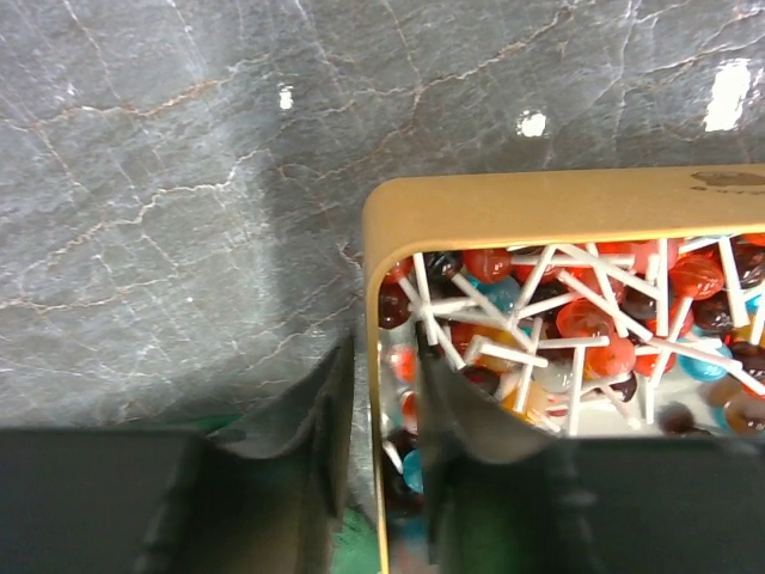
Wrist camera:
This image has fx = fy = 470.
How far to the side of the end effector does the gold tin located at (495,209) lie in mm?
The side offset from the fingertips to the gold tin located at (495,209) works out to 25 mm right.
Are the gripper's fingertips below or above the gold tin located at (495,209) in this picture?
In the picture, the gripper's fingertips are below the gold tin located at (495,209).
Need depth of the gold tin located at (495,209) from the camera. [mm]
The estimated depth of the gold tin located at (495,209) from the camera is 103 mm.
